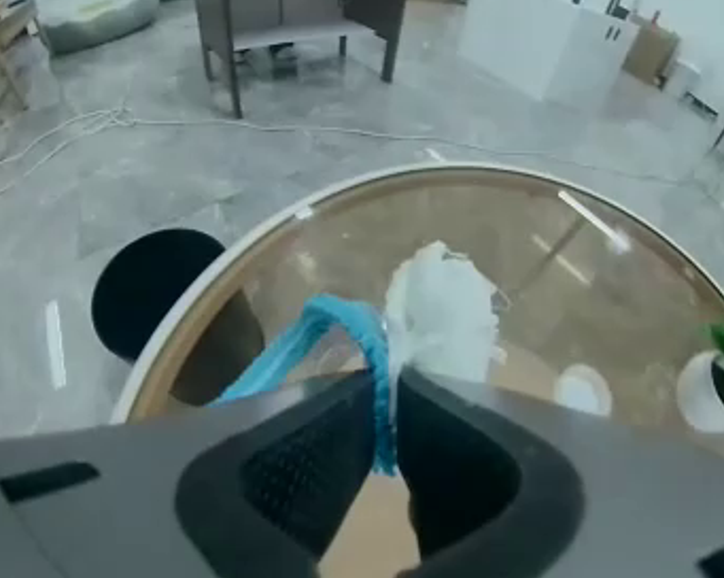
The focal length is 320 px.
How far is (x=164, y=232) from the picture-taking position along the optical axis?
1.493 ft

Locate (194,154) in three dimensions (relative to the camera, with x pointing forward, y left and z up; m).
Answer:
(0.904, 0.548, 0.409)

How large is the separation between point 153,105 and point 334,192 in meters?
1.295

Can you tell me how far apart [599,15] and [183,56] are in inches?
91.76

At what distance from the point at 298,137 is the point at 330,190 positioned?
85.9 centimetres

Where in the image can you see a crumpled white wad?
[442,309]

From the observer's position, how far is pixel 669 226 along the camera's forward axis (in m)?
0.954

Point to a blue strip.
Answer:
[308,341]

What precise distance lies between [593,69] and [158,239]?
2.471 meters

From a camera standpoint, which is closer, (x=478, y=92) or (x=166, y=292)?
(x=166, y=292)

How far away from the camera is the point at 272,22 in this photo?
43.79 inches

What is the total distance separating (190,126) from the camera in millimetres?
975

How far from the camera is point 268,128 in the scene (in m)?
1.003

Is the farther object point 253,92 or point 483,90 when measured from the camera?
point 483,90

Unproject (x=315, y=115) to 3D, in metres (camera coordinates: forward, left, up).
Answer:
(1.071, 0.185, 0.637)

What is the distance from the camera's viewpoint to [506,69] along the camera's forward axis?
1.422 m

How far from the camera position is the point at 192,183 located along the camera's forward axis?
836 mm

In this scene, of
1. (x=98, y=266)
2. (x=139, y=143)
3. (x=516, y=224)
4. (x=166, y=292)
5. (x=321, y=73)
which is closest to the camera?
(x=516, y=224)

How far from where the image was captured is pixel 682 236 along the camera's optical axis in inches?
36.61
